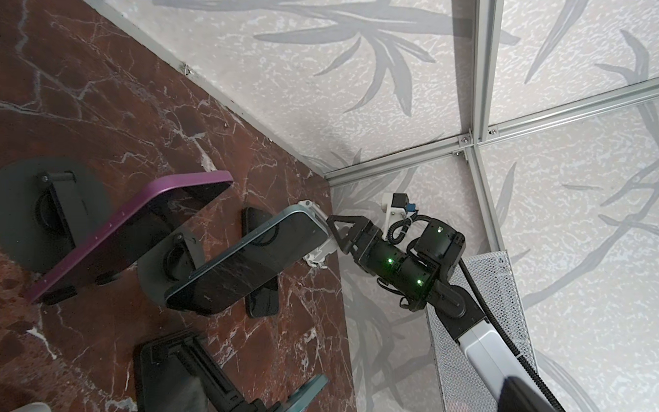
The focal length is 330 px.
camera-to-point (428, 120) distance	28 inches
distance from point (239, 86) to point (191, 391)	20 inches
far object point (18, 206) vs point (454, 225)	point (454, 225)
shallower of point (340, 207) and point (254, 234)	point (254, 234)
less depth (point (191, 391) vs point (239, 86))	point (191, 391)
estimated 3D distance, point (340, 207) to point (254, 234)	24 inches
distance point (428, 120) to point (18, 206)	26 inches
